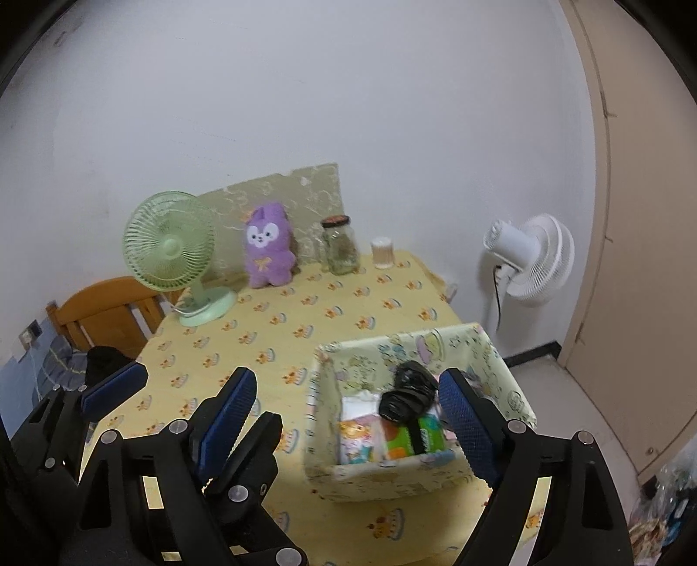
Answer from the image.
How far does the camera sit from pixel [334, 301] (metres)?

0.586 metres

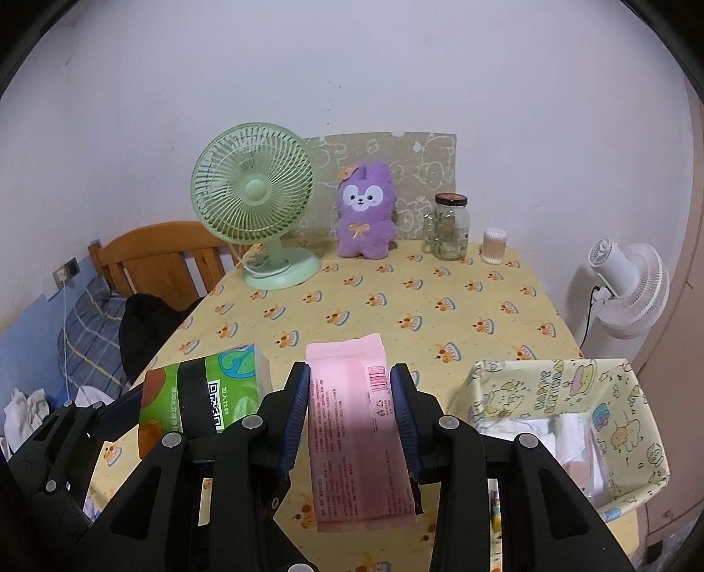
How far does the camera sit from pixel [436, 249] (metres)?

0.585 metres

